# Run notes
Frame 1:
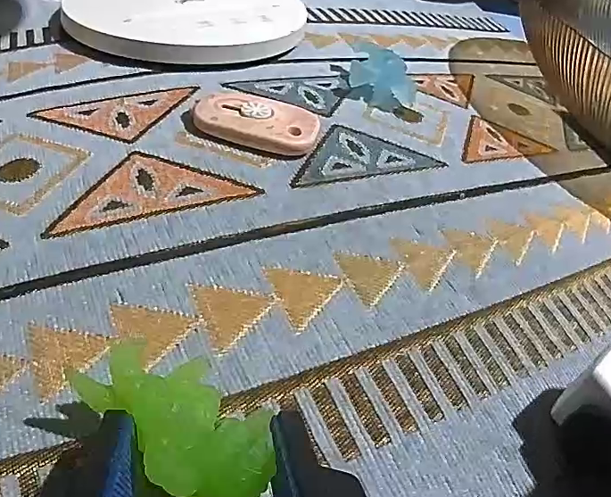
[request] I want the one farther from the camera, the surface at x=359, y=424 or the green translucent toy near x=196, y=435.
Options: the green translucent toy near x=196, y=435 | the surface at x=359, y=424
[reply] the surface at x=359, y=424
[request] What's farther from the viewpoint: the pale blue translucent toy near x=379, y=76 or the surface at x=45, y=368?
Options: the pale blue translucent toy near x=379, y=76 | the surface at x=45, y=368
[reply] the pale blue translucent toy near x=379, y=76
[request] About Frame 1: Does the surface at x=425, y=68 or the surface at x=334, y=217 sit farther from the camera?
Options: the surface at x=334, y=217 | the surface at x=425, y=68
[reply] the surface at x=425, y=68
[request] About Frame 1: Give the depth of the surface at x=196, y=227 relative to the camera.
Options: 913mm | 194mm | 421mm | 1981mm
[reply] 194mm
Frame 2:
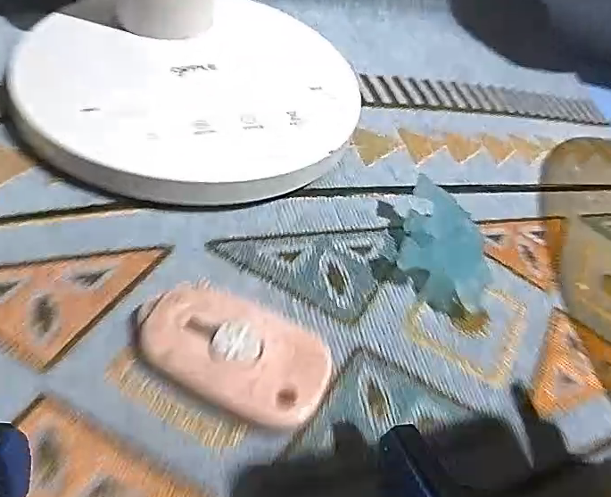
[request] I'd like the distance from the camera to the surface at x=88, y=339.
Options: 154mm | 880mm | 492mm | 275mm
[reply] 154mm
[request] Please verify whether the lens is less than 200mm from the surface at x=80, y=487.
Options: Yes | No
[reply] Yes
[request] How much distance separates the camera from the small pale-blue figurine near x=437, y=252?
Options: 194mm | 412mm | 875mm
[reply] 194mm
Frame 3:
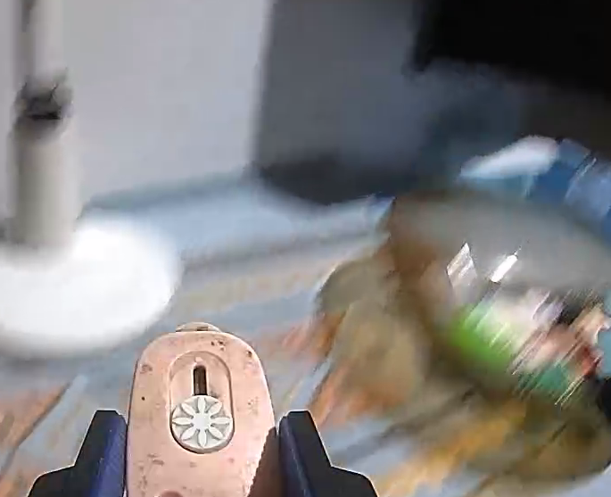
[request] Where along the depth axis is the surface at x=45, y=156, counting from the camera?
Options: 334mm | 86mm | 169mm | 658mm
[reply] 334mm
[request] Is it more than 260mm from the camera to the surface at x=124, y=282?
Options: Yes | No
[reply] Yes
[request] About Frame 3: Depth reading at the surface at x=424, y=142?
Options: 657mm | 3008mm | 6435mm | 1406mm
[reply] 657mm
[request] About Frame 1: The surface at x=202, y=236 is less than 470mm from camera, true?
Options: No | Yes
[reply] Yes
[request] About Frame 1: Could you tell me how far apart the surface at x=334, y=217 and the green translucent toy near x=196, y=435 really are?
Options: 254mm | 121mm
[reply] 121mm
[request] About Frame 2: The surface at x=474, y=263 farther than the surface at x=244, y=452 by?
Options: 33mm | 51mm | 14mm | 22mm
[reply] 51mm
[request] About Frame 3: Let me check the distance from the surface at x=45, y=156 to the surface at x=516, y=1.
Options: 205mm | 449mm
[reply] 449mm
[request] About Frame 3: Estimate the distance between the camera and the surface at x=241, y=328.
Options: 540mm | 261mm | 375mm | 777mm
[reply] 375mm
